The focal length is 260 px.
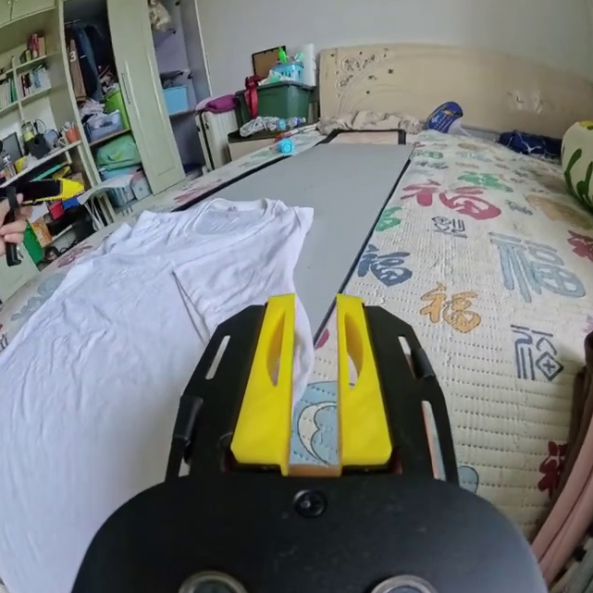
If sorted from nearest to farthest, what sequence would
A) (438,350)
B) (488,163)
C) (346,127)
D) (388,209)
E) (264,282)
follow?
(438,350) → (264,282) → (388,209) → (488,163) → (346,127)

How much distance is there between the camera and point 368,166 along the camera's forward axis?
3.163ft

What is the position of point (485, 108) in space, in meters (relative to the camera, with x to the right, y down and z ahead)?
(1.720, -1.770, 1.641)

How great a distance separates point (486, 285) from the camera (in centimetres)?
36.6

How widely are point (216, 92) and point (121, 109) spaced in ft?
4.289

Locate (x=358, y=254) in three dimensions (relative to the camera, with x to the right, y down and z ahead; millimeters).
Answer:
(116, -79, 474)

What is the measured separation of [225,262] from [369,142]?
150.5cm

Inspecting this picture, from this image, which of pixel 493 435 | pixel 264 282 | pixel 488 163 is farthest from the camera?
pixel 488 163

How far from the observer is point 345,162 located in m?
1.051

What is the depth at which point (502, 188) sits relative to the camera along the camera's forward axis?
0.715m

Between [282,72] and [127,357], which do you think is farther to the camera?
[282,72]

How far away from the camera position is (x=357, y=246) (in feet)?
1.616

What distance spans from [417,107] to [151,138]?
3264mm

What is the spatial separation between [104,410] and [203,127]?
346.8 centimetres

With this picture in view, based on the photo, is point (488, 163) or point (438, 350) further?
point (488, 163)

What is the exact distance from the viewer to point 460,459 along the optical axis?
0.612 ft

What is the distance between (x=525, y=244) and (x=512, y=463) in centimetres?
49.5

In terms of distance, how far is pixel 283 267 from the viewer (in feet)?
1.434

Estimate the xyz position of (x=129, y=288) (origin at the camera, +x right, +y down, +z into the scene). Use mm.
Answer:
(-355, -20, 488)

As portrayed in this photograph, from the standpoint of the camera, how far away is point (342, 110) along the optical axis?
93.15 inches

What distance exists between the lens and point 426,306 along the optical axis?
35.4cm

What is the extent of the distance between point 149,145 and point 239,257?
3.605 meters
